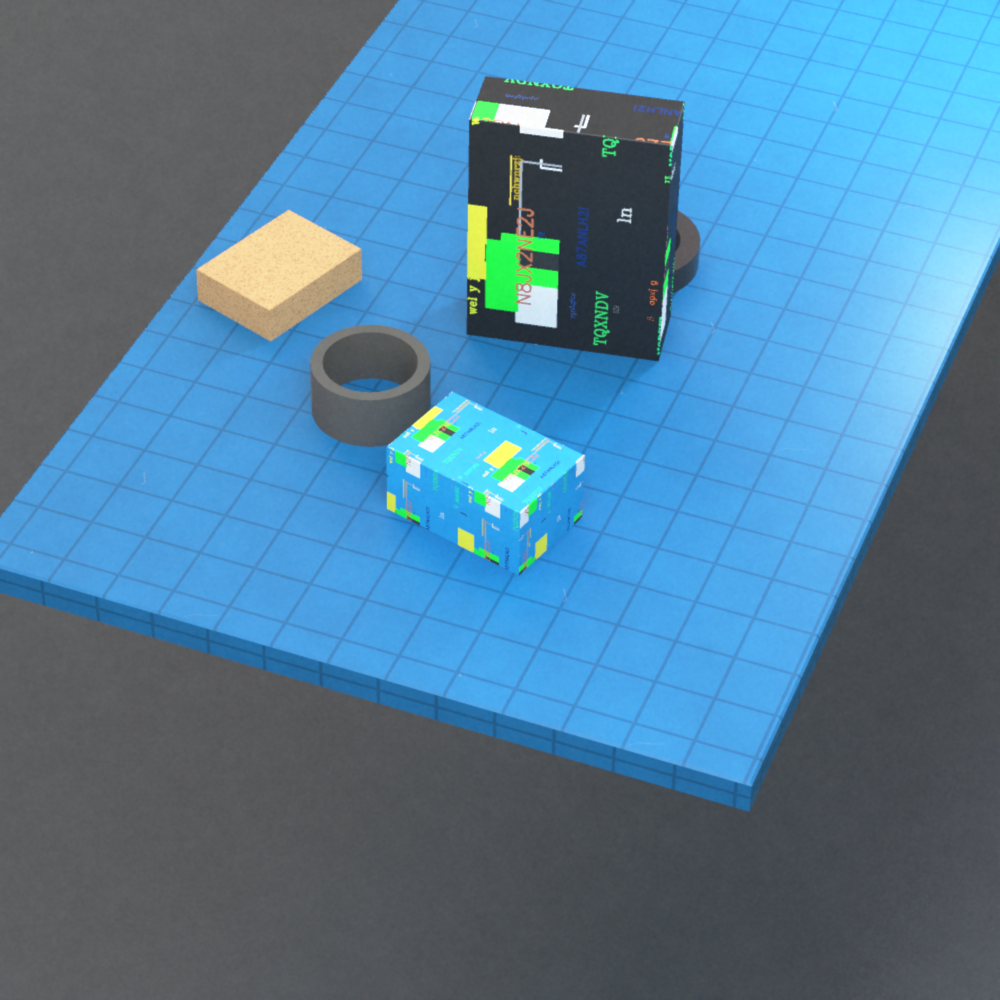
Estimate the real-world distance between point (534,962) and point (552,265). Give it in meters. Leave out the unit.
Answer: 0.85
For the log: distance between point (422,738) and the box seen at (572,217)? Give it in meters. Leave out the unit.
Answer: 0.96
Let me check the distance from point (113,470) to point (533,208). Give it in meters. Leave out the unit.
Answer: 0.39
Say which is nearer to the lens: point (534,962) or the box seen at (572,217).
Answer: box seen at (572,217)
